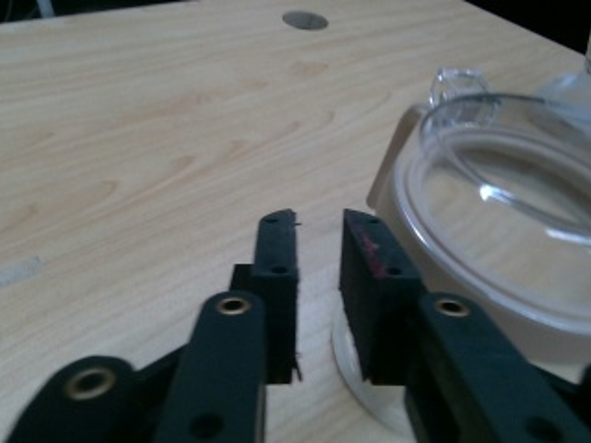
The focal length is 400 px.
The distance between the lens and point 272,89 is 31.9 centimeters.
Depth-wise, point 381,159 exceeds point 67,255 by 8.6 centimeters.
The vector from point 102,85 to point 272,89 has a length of 12.8 centimeters.
